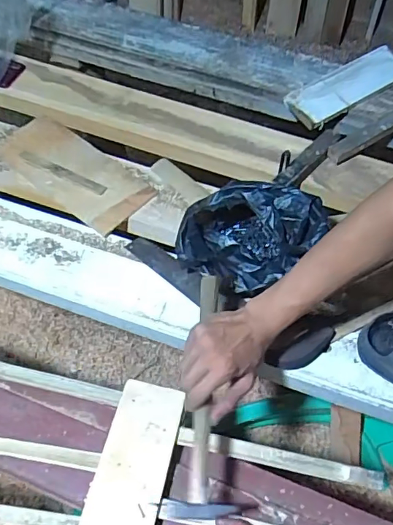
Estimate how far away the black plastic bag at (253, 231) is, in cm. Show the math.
Edges: (178, 227), (331, 226)
True size: about 22.3 cm
Size in the image = sqrt((331 - 178)^2 + (227 - 226)^2) = 153 px
Focal length: about 470 px
Depth = focal length * true size / size in the image = 470 * 22.3 / 153 = 68.5 cm
